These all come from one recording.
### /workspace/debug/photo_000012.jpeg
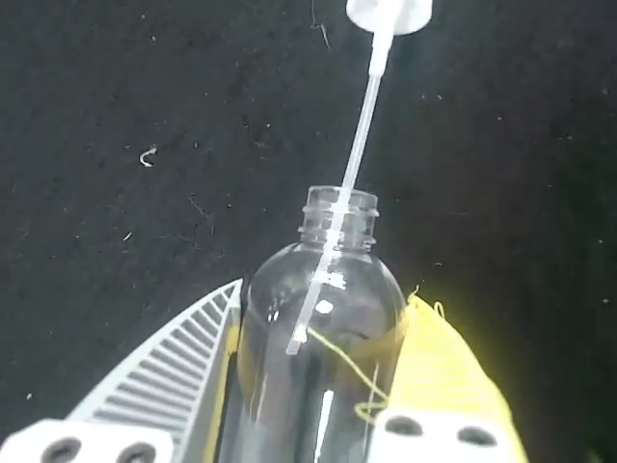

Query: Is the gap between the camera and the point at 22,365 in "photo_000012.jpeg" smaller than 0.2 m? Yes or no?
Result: yes
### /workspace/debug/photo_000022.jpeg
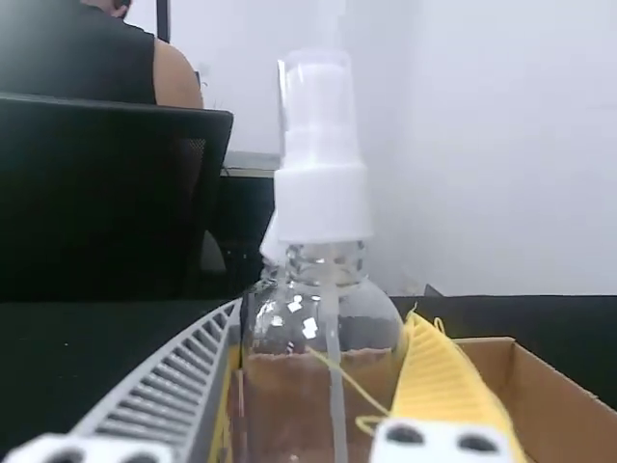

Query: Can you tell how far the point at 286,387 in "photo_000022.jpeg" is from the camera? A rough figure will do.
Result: Approximately 0.11 m.
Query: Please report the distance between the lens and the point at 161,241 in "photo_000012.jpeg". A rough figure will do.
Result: The point at 161,241 in "photo_000012.jpeg" sits about 0.15 m away.
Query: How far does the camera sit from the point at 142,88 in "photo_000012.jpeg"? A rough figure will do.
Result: Depth: 0.14 m.
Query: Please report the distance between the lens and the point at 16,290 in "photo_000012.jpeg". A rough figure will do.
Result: Approximately 0.16 m.
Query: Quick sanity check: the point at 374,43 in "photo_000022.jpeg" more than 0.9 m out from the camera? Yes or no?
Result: yes
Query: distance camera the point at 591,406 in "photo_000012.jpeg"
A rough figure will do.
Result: It's 0.14 m away.
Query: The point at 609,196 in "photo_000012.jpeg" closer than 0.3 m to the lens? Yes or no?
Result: yes
